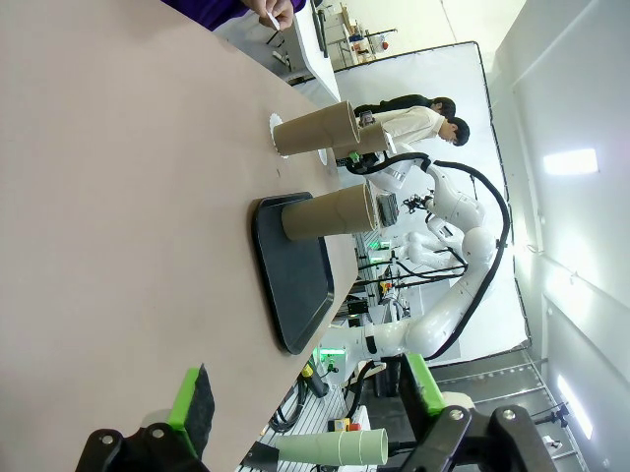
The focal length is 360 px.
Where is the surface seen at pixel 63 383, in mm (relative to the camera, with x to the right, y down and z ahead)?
(-169, 97, 190)

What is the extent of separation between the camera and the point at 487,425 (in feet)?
0.316

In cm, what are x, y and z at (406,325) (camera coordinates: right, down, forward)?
(29.3, 25.4, 104.0)

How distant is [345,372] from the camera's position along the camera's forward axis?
3.494 ft

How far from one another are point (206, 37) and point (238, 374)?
19.47 inches

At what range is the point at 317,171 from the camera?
1017mm

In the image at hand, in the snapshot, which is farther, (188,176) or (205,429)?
(188,176)

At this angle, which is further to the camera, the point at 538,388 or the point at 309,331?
the point at 538,388

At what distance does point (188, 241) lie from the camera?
0.375 meters

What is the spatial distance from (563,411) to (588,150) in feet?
7.450

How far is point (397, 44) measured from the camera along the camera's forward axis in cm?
371.3

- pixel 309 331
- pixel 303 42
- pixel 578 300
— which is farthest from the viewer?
pixel 578 300

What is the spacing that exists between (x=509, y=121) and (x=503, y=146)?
1.002 ft

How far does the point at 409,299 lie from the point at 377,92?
2.094 metres

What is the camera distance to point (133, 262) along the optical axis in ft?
0.944

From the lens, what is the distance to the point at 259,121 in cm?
64.5

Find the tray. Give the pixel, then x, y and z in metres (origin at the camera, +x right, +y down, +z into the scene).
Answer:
[295,275], at (-0.025, 0.061, 0.654)

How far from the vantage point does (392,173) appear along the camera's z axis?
118.1 cm
